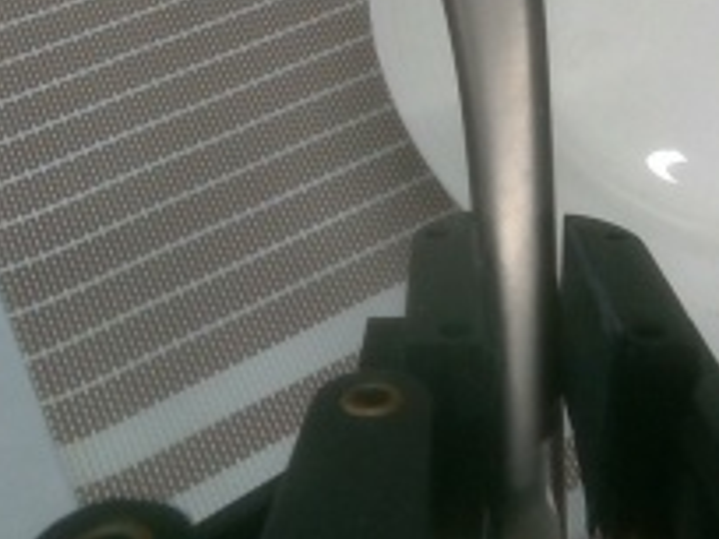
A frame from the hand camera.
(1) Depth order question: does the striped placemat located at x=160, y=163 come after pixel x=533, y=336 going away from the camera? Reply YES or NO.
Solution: YES
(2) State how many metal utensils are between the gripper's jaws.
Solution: One utensil
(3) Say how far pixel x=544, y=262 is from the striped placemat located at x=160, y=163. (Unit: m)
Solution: 0.150m
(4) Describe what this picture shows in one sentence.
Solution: A dark gripper holds a shiny metal utensil above a striped woven placemat and a glossy white plate.
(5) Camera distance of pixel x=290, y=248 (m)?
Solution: 0.210m
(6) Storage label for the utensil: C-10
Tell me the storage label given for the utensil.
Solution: The utensil's storage label is C-10.
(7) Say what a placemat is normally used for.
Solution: Protecting the table under dishes
